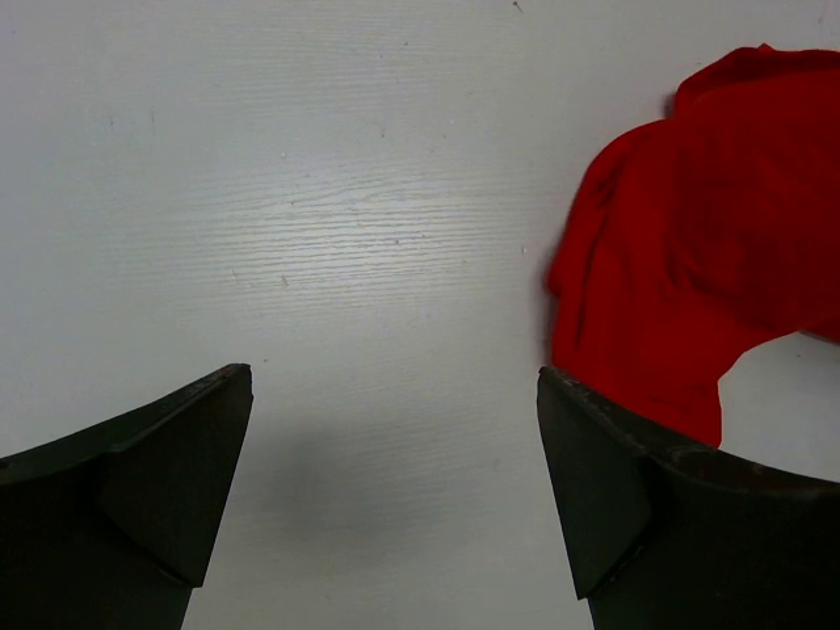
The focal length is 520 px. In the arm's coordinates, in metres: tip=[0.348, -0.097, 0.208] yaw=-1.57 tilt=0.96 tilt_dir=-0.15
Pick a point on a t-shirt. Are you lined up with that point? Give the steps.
T-shirt: at (709, 290)
Where the gripper would land if lowered straight down: (339, 362)
Gap right in the image ≈ 0.238 m
Gap up in the image ≈ 0.048 m
Image right, in the arm's axes = (cos(yaw), sin(yaw)) = (cos(-1.57), sin(-1.57)) = (0.001, -1.000)
Image up, in the arm's axes = (-sin(yaw), cos(yaw)) = (1.000, 0.001)
Move = gap right × image right + gap up × image up = 0.238 × (0.001, -1.000) + 0.048 × (1.000, 0.001) = (0.048, -0.238) m
Goal = tip + move = (0.348, -0.097) + (0.048, -0.238) = (0.396, -0.335) m
Length of the move = √(0.048² + (-0.238)²) = 0.243 m
Lined up (within 0.02 m)? 0.243 ≥ 0.02, so no
